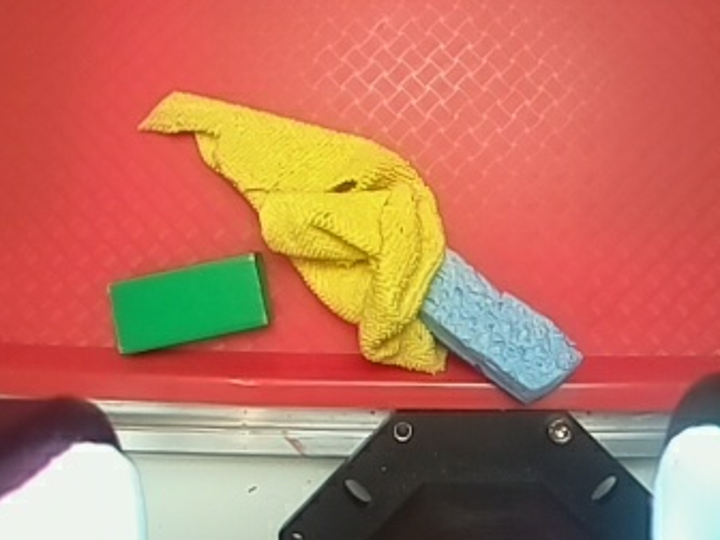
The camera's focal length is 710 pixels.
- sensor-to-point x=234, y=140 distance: 29 cm
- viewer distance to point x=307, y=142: 29 cm
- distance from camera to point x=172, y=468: 30 cm
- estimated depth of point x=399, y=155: 29 cm
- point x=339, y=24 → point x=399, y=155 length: 6 cm
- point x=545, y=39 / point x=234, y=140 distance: 14 cm
